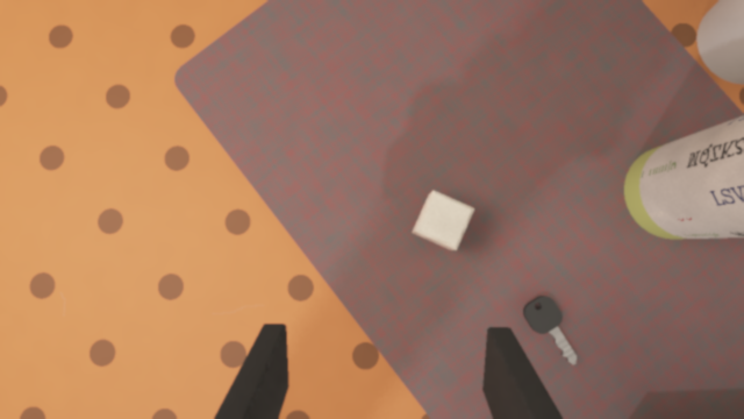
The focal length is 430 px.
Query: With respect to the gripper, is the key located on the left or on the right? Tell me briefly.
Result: The key? right.
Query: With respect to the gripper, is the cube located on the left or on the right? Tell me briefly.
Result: The cube? right.
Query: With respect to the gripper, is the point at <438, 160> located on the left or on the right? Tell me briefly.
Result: The point at <438, 160>? right.
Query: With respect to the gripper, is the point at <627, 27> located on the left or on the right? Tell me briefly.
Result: The point at <627, 27>? right.
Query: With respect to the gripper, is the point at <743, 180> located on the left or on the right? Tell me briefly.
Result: The point at <743, 180>? right.
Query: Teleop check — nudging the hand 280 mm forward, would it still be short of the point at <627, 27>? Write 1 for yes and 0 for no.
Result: 0
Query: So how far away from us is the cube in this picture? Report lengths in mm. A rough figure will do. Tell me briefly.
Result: About 226 mm from the camera.
